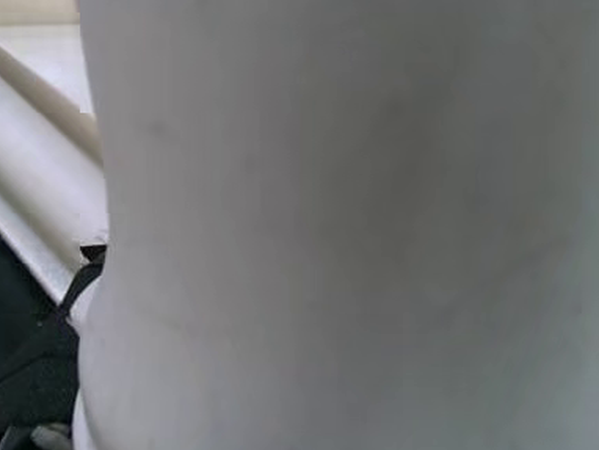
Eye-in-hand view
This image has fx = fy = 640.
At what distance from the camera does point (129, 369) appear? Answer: About 6.3 cm.
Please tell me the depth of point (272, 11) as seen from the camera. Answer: About 4.8 cm.
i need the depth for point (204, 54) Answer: About 5.0 cm.
